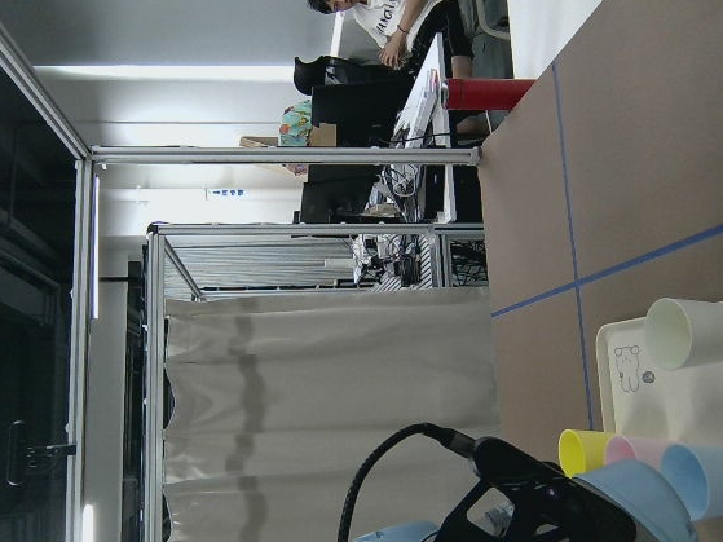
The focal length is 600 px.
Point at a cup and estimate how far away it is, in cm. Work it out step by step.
Position in the image: (688, 333)
Endpoints: (691, 300), (691, 365)
Apparent span = 365 - 300 = 65 px
Actual span ≈ 6.8 cm
Distance from the camera = focal length × actual span / apparent span = 600 × 6.8 / 65 = 62.8 cm
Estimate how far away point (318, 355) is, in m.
1.934
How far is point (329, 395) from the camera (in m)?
1.921
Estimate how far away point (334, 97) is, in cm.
214.1
